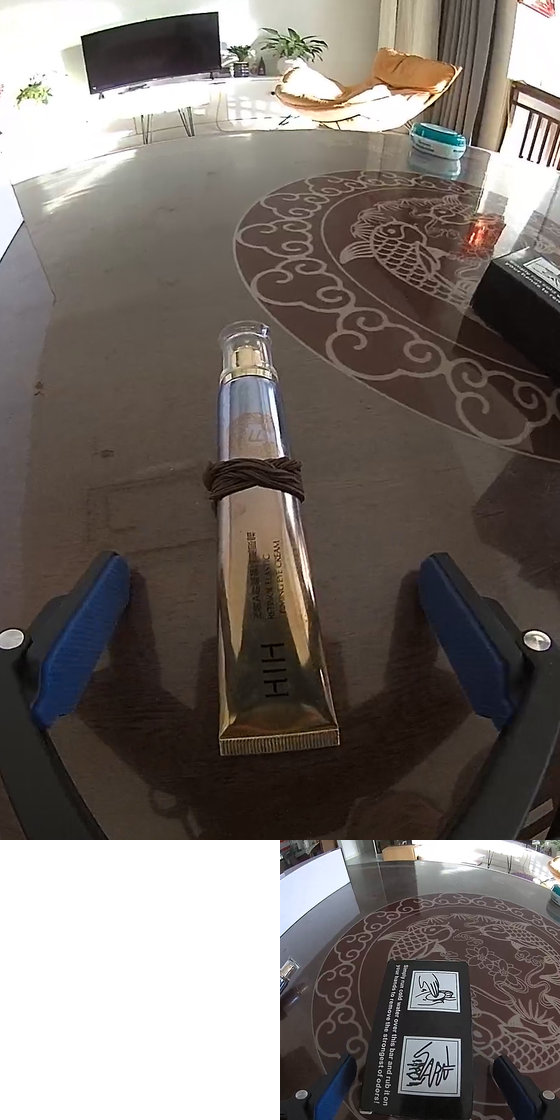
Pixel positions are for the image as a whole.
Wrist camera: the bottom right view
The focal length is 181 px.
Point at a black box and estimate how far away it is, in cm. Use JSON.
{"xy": [423, 1039], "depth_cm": 9.6}
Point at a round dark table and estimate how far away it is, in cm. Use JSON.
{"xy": [551, 1069], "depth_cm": 10.9}
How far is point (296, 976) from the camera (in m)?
0.18
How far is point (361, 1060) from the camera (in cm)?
12.7
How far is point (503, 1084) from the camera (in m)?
0.10
